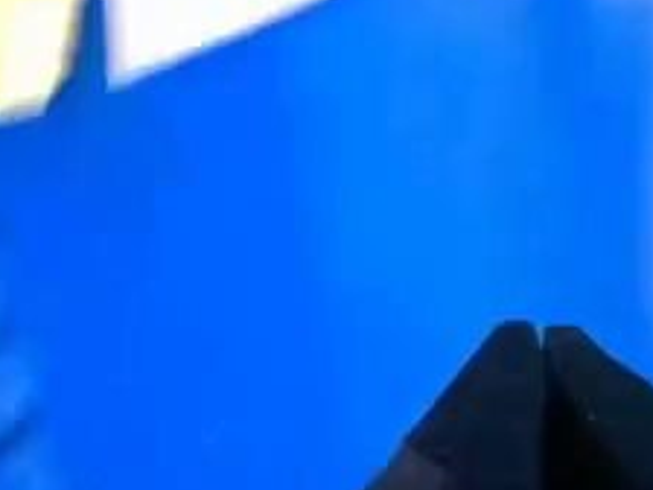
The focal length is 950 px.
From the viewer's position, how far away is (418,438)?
75 millimetres

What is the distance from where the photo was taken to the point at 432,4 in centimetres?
21.9

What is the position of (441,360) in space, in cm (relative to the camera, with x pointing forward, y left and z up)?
(23.7, -3.0, -2.9)

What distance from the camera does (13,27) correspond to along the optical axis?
0.829 ft

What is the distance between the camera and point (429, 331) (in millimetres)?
237

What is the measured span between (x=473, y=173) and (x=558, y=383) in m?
0.141

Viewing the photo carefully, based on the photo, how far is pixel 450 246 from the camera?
9.08 inches

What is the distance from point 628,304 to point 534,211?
3.1cm

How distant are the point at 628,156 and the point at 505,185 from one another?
0.098ft

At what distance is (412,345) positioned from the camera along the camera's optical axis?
0.789 ft

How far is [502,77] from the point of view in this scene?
0.707 feet

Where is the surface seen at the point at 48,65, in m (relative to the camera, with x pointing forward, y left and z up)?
(0.260, 0.073, 0.048)

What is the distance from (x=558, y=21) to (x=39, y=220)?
16.0 cm

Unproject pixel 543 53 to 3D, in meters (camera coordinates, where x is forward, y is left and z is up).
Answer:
(0.210, -0.050, 0.044)

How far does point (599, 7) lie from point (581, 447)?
0.148m

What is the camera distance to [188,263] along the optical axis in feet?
0.873

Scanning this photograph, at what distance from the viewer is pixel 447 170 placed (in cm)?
22.7
